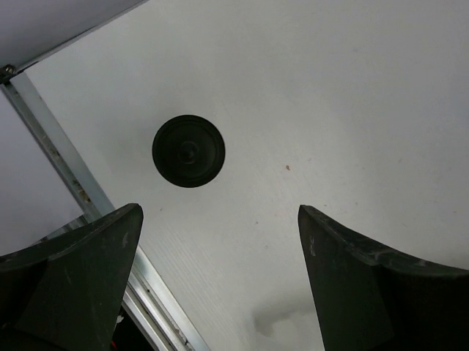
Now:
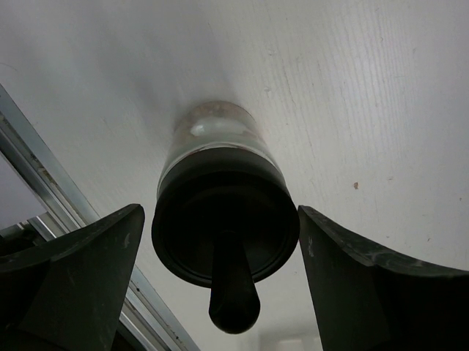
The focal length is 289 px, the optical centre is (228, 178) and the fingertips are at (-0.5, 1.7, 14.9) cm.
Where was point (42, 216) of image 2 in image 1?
[78, 220]
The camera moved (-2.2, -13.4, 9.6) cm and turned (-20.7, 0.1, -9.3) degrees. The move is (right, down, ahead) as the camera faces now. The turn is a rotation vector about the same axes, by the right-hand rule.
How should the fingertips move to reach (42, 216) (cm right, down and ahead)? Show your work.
Match in image 1: (78, 220)
Lens distortion: small
Without the rotation = (78, 220) rotated by (20.7, -0.1, 9.3) degrees = (77, 89)
Shift in y = 89 - 216 = -127 px
Pixels from centre = 89 - 178 = -89 px
Depth = (focal length * move down - pixels from centre * move ahead) / shift = (289 * (-13.4) - (-89) * 9.6) / (-127) = (-3872.6 - (-854.4)) / (-127) = -3018.2 / (-127) = 23.8 cm
Right of the camera ~ -15.5 cm
Down from the camera ~ 3.2 cm
From the fingertips = (right, down, depth) - fingertips = (-15.5, 3.2, 23.8) - (-0.5, 1.7, 14.9) = (-15.0, 1.5, 8.9) cm
Would the fingertips close on that exact spot? no
